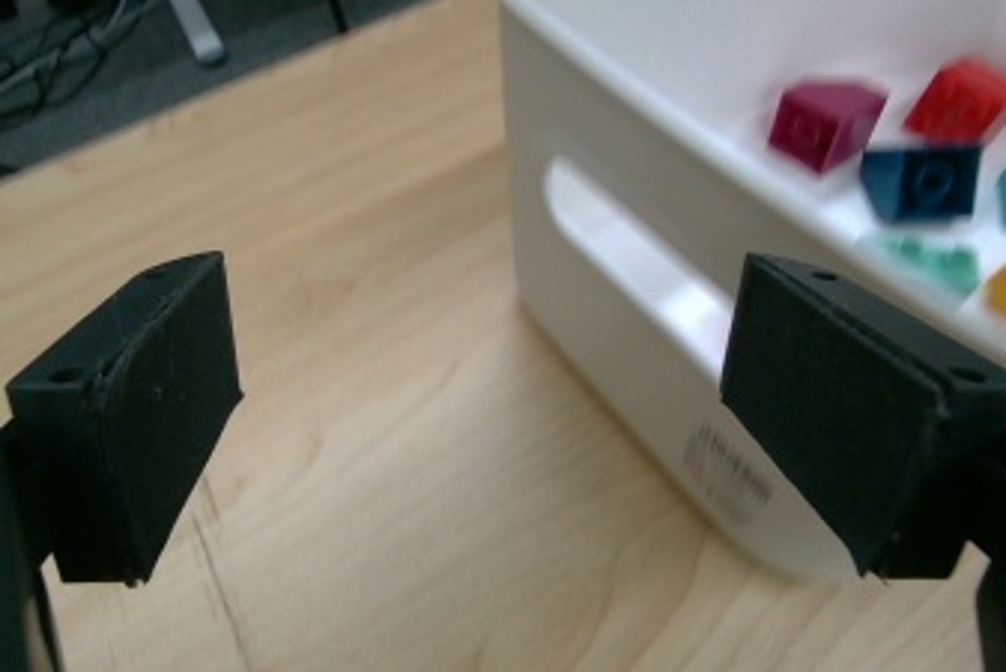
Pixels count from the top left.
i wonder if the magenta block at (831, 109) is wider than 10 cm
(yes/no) No.
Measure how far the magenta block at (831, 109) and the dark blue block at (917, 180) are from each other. 4.6 cm.
